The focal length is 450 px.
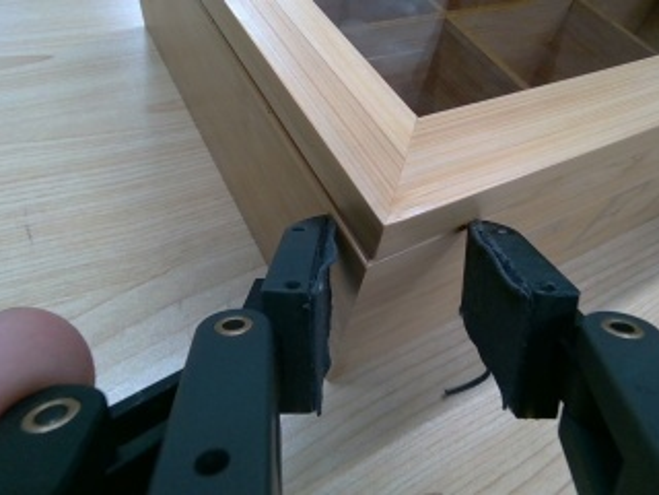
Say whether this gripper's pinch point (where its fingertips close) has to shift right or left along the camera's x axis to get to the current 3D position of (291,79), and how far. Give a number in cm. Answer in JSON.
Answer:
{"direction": "left", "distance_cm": 2.4}

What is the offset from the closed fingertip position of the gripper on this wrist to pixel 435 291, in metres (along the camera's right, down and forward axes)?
(0.014, 0.005, 0.012)

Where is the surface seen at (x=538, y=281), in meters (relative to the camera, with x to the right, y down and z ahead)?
(0.034, 0.006, 0.071)

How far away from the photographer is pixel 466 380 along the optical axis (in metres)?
0.16

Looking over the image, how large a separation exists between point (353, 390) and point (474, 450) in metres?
0.04

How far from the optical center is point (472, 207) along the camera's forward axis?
0.297 feet

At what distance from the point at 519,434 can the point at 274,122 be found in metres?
0.13

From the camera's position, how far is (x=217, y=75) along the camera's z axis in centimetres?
15.5

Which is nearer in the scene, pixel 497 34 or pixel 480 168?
pixel 480 168

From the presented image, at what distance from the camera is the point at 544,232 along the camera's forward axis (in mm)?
135

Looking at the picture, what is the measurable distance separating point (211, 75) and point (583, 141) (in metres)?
0.13

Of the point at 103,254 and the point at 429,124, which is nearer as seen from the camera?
the point at 429,124

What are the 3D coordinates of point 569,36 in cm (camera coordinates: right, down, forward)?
(11.1, -9.7, 19.8)

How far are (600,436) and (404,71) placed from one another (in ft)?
0.59

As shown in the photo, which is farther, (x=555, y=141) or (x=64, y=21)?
(x=64, y=21)

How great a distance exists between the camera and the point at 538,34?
20.3 centimetres

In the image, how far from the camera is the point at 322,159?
0.303ft

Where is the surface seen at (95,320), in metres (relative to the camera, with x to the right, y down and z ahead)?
(-0.079, 0.025, 0.157)

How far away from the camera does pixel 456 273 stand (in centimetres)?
12.1

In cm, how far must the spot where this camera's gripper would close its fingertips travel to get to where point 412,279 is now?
0.8

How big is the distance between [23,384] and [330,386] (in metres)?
0.10

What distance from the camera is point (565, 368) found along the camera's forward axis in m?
0.07

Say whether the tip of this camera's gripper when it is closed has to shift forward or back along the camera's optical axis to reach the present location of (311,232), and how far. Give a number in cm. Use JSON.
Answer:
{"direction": "back", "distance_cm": 2.2}

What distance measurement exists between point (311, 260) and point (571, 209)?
3.59 inches

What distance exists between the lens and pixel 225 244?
0.18 m

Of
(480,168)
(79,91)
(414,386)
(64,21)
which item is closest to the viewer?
(480,168)

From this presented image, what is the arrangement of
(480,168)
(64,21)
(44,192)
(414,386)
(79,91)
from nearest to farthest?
(480,168)
(414,386)
(44,192)
(79,91)
(64,21)
